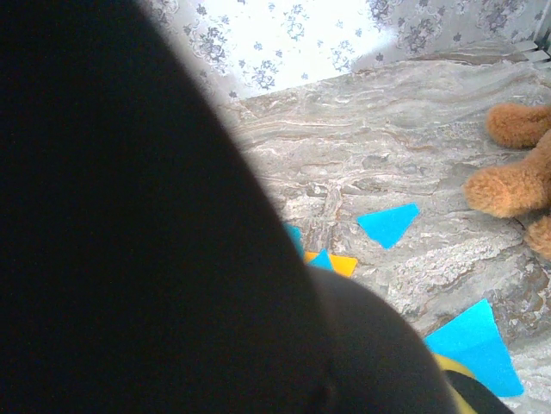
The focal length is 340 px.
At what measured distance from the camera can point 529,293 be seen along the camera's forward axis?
0.959 feet

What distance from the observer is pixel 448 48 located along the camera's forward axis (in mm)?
507

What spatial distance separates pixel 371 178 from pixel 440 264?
12.5 cm

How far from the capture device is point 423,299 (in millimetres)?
309

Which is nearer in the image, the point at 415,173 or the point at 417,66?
the point at 415,173

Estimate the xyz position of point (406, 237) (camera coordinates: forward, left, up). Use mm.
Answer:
(347, -135, -31)

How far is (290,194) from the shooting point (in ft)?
1.348

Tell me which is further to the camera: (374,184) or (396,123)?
(396,123)

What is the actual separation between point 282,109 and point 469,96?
10.04 inches

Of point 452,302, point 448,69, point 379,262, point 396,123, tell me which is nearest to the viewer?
point 452,302

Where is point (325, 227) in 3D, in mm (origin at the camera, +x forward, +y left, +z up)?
(375, -55, -22)

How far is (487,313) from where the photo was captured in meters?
0.288

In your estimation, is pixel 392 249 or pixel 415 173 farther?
pixel 415 173

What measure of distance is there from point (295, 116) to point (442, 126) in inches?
7.71

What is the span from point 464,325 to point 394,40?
1.316ft

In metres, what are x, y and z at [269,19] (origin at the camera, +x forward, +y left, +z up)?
(0.448, 0.010, 0.252)

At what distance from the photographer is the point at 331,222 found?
0.377m

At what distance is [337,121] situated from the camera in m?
0.467

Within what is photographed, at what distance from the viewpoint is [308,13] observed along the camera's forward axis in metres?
0.447

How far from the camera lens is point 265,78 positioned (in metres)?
0.516

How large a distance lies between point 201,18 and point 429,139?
1.089 ft

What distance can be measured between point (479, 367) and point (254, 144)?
35.8 cm

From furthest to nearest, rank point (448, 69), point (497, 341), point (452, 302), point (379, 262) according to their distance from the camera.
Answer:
point (448, 69), point (379, 262), point (452, 302), point (497, 341)
